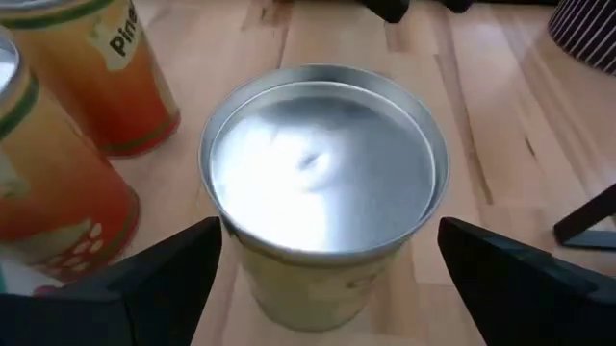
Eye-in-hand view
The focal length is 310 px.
<question>Please state the horizontal and vertical adjustment that aligns the gripper's axis with the orange-labelled can at 80,39.</question>
<answer>left by 116 millimetres, up by 64 millimetres</answer>
<question>how far away is the orange-labelled can at 80,39 from the camera in this shot</question>
<answer>144 millimetres</answer>
